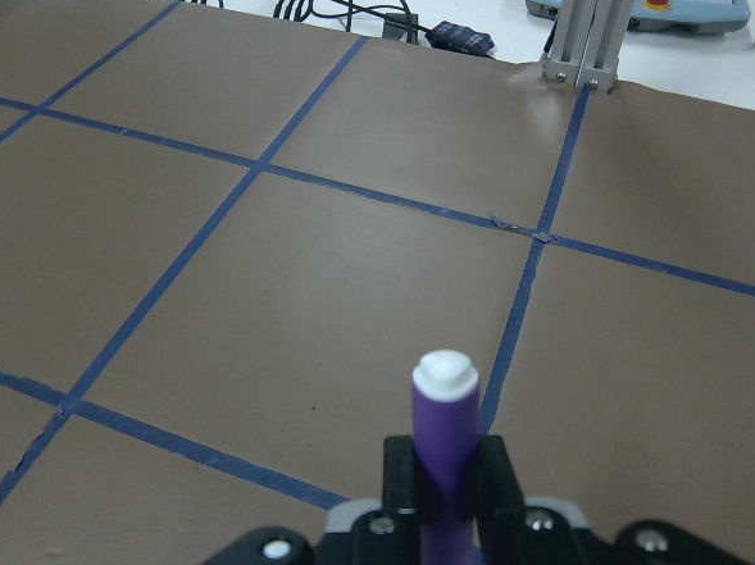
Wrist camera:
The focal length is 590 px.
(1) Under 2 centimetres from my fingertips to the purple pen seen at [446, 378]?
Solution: No
